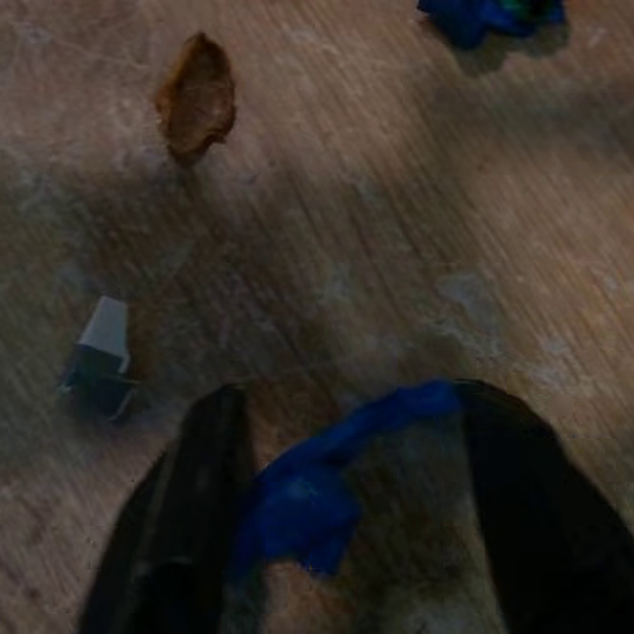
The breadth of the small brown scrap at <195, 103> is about 16 mm.
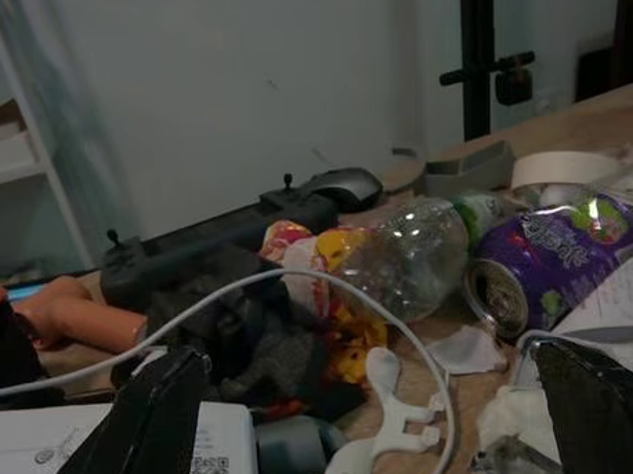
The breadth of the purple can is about 59 mm.
